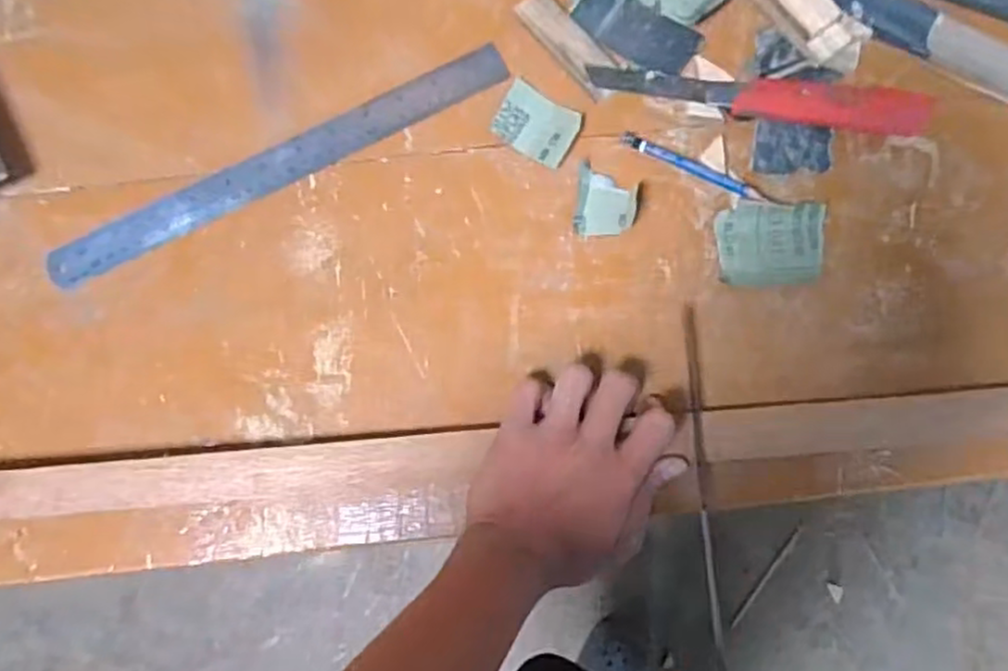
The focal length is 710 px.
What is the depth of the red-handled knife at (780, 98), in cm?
46.4
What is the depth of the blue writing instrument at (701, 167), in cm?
46.4
